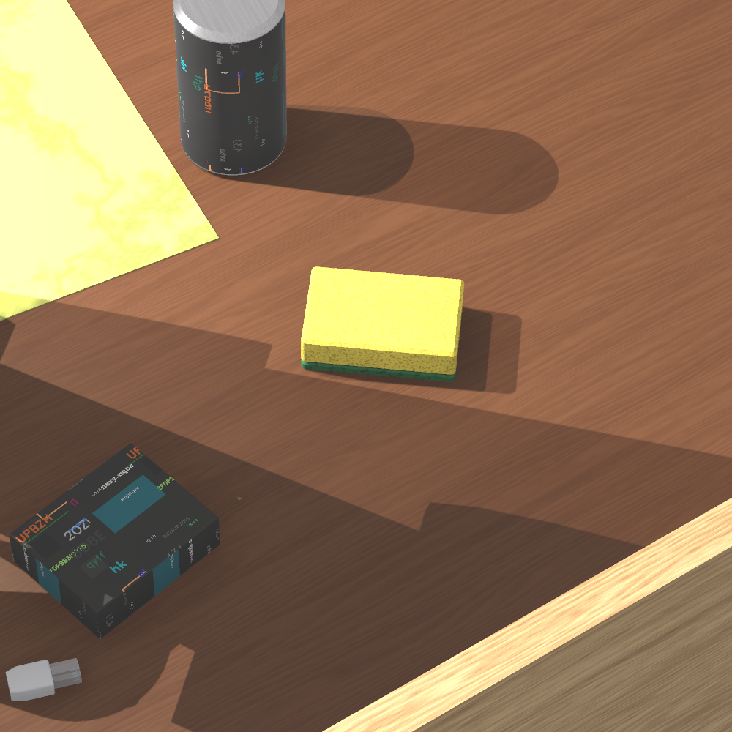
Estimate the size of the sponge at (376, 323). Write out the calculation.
Physical span ~ 9.0 cm
Edges: (304, 317), (459, 331)
Span in pixels = sqrt((459 - 304)**2 + (331 - 317)**2) = 156 px
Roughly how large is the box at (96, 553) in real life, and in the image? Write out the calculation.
Physical span ~ 9.3 cm
Edges: (48, 592), (181, 486)
Span in pixels = sqrt((181 - 48)**2 + (592 - 486)**2) = 170 px
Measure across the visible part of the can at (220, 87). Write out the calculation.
Physical span ~ 6.5 cm
Edges: (178, 88), (285, 87)
Span in pixels = sqrt((285 - 178)**2 + (88 - 87)**2) = 107 px
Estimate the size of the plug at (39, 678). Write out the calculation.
Physical span ~ 3.8 cm
Edges: (8, 686), (79, 670)
Span in pixels = sqrt((79 - 8)**2 + (686 - 670)**2) = 73 px
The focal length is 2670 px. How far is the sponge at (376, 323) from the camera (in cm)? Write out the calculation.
Distance from the camera = focal length * physical span / span in pixels = 2670 * 9.0 / 156 = 154.0 cm
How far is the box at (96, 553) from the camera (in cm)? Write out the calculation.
Distance from the camera = focal length * physical span / span in pixels = 2670 * 9.3 / 170 = 146.1 cm
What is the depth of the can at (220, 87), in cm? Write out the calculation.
Distance from the camera = focal length * physical span / span in pixels = 2670 * 6.5 / 107 = 162.2 cm
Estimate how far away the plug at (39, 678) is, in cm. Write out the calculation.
Distance from the camera = focal length * physical span / span in pixels = 2670 * 3.8 / 73 = 139.0 cm
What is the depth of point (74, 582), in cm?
142.6
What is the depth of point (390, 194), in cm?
164.0
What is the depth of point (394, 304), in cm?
155.0
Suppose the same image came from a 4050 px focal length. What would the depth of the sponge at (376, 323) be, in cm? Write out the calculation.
Distance from the camera = focal length * physical span / span in pixels = 4050 * 9.0 / 156 = 233.7 cm
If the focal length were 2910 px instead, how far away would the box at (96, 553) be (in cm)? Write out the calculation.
Distance from the camera = focal length * physical span / span in pixels = 2910 * 9.3 / 170 = 159.2 cm
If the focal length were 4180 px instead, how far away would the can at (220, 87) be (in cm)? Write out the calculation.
Distance from the camera = focal length * physical span / span in pixels = 4180 * 6.5 / 107 = 253.9 cm
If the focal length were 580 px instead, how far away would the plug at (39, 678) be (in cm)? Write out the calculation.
Distance from the camera = focal length * physical span / span in pixels = 580 * 3.8 / 73 = 30.2 cm
